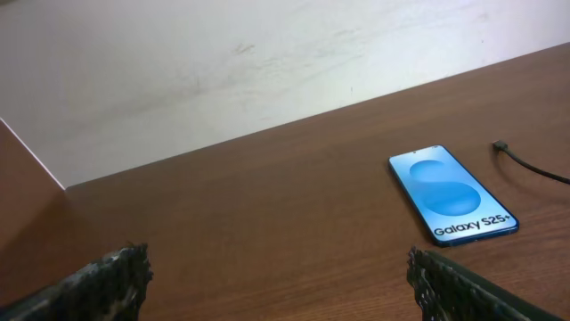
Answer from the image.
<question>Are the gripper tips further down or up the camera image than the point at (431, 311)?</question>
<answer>up</answer>
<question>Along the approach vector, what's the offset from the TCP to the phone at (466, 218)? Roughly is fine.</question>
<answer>16 centimetres</answer>
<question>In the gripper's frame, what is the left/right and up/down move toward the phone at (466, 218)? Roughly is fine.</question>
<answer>right by 18 centimetres, down by 10 centimetres</answer>
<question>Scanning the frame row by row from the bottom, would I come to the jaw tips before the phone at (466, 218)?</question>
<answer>yes</answer>
